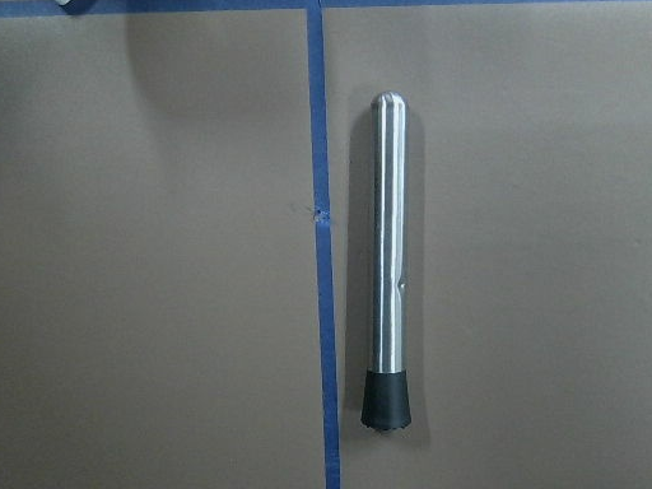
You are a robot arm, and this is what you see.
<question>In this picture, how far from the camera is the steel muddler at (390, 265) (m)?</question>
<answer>around 0.364 metres</answer>
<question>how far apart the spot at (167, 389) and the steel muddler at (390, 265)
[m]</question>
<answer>around 0.165 metres</answer>
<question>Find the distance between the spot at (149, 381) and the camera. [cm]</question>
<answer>around 38.6 centimetres</answer>
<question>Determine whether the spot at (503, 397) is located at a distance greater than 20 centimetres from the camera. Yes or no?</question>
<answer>yes</answer>
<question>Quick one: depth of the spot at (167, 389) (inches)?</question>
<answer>around 15.2 inches</answer>
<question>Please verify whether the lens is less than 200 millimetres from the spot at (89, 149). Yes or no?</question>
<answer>no</answer>
